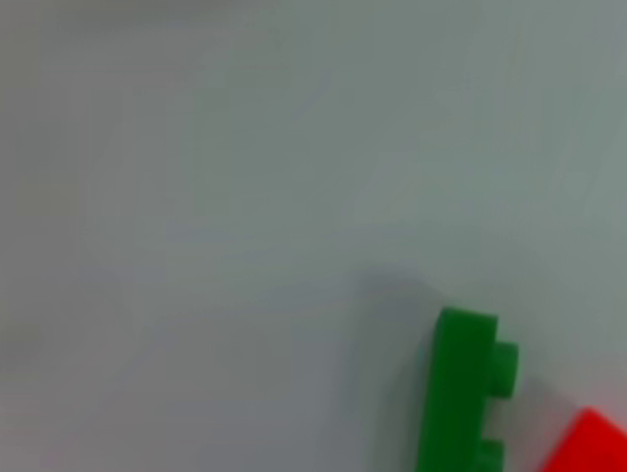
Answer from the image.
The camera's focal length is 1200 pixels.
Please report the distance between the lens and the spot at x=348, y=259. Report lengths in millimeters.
Roughly 207 millimetres
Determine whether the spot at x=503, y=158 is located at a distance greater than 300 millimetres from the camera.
No
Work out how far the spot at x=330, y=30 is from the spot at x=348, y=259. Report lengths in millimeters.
Roughly 41 millimetres
